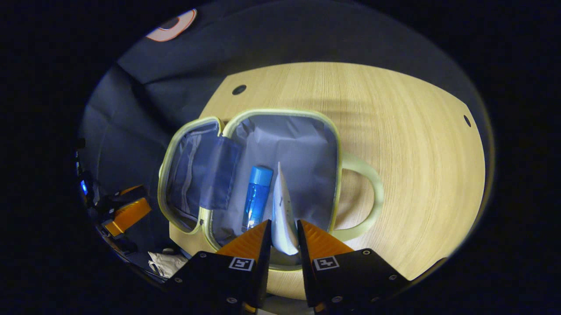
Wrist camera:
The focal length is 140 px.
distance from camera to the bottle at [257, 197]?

23.5 centimeters

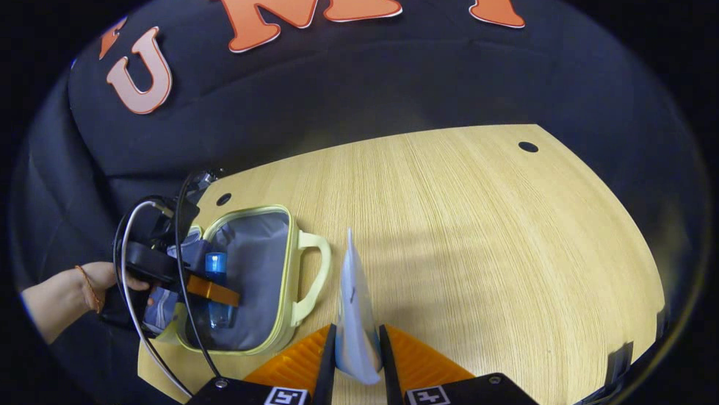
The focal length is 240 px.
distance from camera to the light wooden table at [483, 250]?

32.3 centimeters

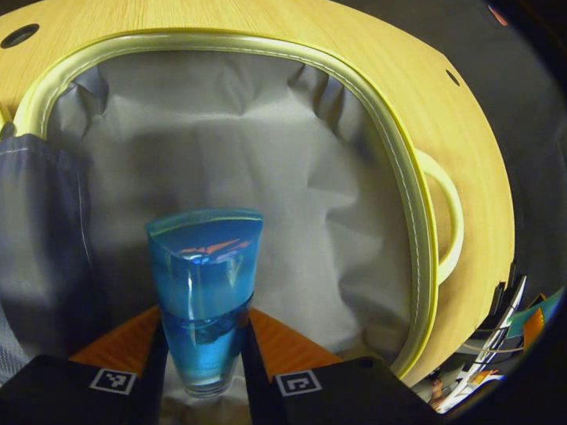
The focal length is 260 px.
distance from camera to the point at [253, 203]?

16.8 centimeters

